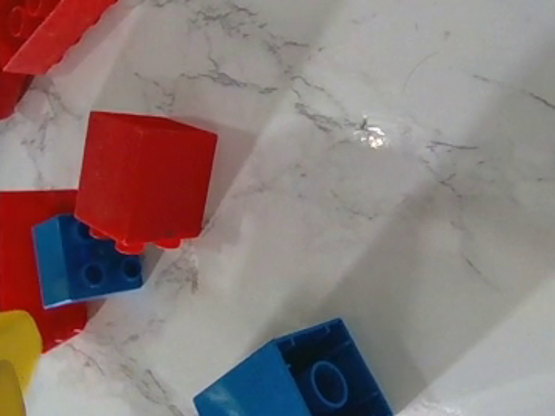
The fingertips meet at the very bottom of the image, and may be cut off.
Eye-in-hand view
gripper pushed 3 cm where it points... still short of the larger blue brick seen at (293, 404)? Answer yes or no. yes
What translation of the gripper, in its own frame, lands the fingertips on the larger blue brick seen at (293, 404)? left 0.7 cm; down 4.8 cm; forward 4.4 cm
